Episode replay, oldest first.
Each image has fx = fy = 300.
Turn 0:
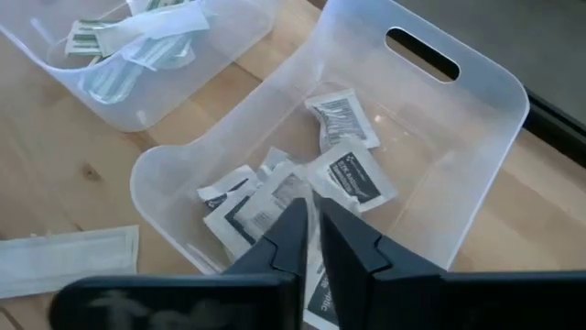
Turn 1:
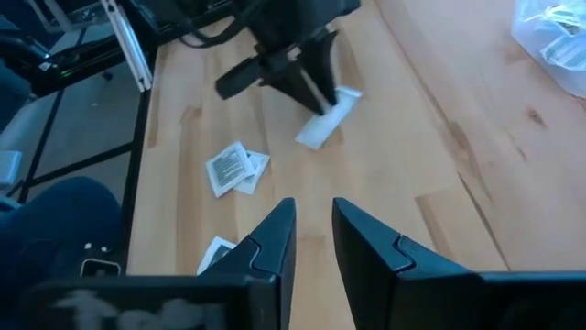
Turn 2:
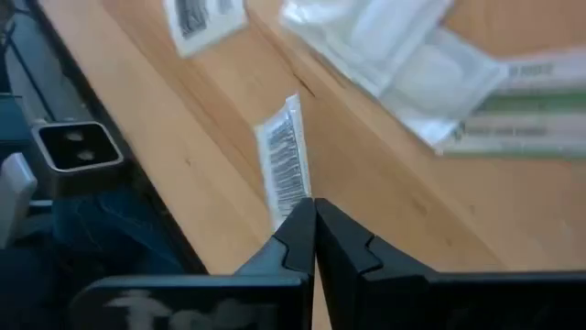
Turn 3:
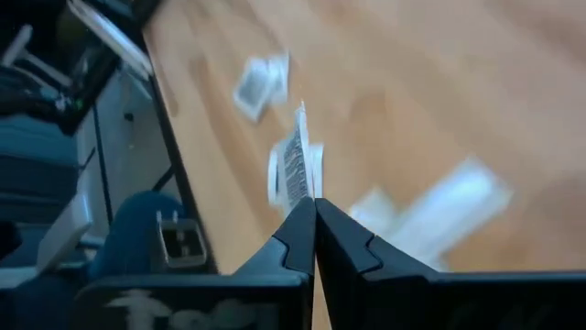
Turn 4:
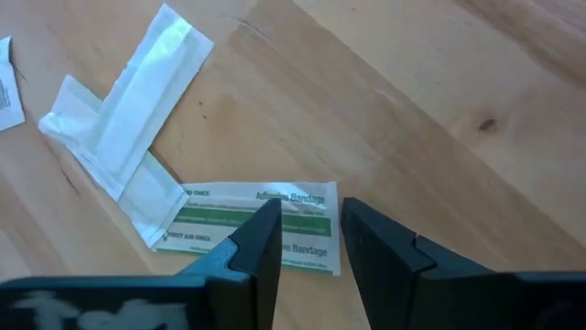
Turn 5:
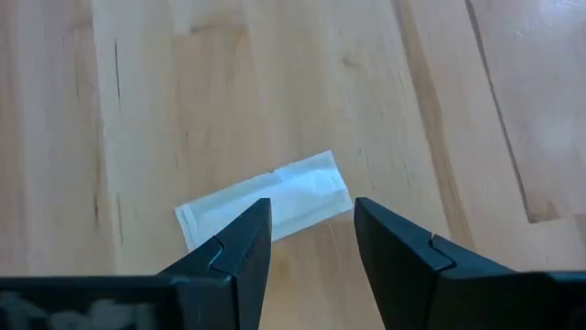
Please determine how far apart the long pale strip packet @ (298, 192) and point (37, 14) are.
18.6 centimetres.
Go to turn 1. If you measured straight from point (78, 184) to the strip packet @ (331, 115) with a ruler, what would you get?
50.1 centimetres.
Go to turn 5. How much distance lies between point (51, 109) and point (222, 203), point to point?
11.2 centimetres.
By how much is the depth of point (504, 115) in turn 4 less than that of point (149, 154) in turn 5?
7.2 centimetres.
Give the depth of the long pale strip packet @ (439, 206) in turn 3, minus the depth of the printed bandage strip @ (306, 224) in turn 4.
8.1 centimetres.
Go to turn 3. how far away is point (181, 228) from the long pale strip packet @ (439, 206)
23.6 centimetres.
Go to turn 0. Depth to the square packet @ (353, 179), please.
20.4 centimetres.
